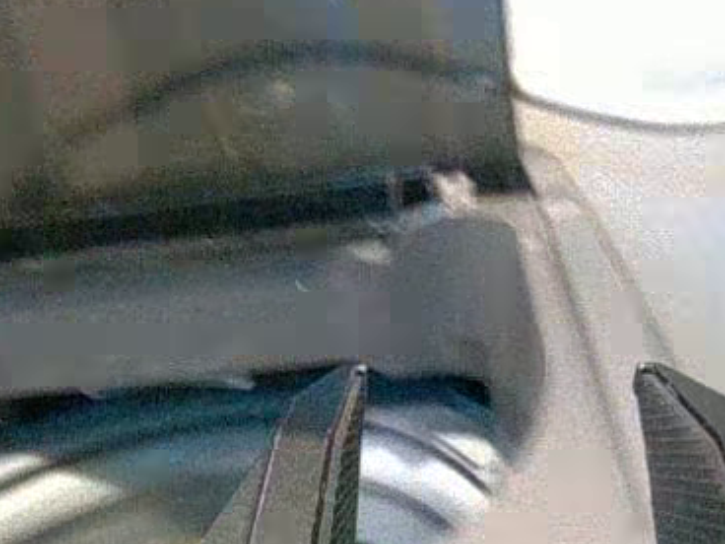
**Question:** Need depth of the washing machine at pixel (461, 312) from the camera.
**Answer:** The washing machine at pixel (461, 312) sits about 39.6 centimetres away.

**Question:** Need depth of the surface at (337, 103) from the camera.
**Answer:** The surface at (337, 103) sits about 40.6 centimetres away.

**Question:** Need depth of the surface at (365, 328) from the camera.
**Answer:** The surface at (365, 328) sits about 41.4 centimetres away.

**Question:** Need depth of the surface at (395, 30) from the camera.
**Answer:** The surface at (395, 30) sits about 38.7 centimetres away.

**Question:** Need depth of the dark raised lid at pixel (127, 18) from the camera.
**Answer:** The dark raised lid at pixel (127, 18) sits about 40.5 centimetres away.

**Question:** Need depth of the surface at (294, 152) from the camera.
**Answer:** The surface at (294, 152) sits about 41.9 centimetres away.

**Question:** Work out how far the surface at (341, 450) is from the camera's viewpoint.
**Answer:** Depth: 9.0 centimetres.

**Question:** I'm trying to figure out if the surface at (314, 456) or the surface at (178, 312) is closer to the camera. Which?
**Answer:** The surface at (314, 456) sits closer.

